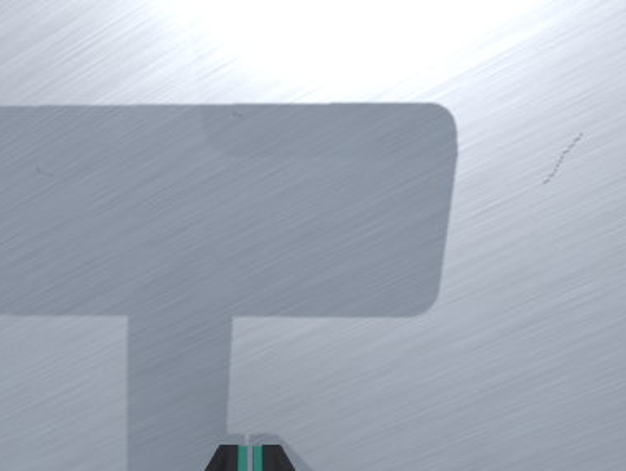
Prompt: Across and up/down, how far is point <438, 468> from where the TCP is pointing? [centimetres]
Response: right by 3; down by 1

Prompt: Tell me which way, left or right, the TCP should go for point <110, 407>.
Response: left

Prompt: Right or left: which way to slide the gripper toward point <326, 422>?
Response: right

